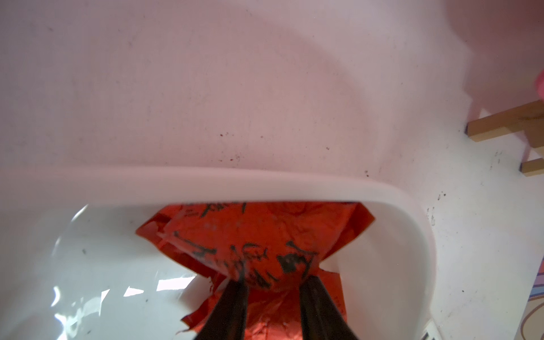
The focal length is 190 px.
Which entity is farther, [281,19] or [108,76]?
[281,19]

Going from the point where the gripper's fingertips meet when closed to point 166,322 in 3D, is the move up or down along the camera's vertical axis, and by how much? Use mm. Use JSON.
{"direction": "down", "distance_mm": 28}

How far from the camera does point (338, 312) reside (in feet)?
0.212

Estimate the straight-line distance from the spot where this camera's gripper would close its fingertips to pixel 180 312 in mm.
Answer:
58

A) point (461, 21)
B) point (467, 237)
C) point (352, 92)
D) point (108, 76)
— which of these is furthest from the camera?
point (467, 237)

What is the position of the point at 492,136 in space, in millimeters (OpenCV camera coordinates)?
(200, -26, 172)

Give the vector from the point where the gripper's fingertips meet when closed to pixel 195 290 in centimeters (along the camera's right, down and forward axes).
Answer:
(-4.3, 1.4, 1.1)

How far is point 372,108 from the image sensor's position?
0.130 meters

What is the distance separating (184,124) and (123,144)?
0.084 ft

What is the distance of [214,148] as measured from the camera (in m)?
0.096

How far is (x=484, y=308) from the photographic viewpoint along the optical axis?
29.5 cm

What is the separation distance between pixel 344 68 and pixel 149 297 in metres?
0.160

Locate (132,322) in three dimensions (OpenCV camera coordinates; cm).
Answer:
(-7.1, 7.4, 9.7)

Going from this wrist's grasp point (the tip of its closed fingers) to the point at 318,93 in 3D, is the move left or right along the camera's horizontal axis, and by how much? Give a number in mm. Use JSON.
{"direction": "right", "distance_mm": 27}

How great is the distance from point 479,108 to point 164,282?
290 millimetres

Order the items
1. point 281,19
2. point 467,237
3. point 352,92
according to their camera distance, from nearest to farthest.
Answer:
point 281,19 < point 352,92 < point 467,237

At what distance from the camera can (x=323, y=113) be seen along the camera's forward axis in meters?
0.115

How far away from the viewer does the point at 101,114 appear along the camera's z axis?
0.252 feet

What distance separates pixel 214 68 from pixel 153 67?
0.025 m

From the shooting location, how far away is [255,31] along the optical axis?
0.093 metres

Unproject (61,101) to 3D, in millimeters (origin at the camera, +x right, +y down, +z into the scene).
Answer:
(-80, -23, 72)

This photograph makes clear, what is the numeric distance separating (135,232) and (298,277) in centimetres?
7.2

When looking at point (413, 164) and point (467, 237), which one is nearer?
point (413, 164)

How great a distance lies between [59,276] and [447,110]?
0.270m

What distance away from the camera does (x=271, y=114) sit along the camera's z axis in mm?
103

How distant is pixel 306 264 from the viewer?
0.069 meters

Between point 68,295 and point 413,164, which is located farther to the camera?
point 413,164
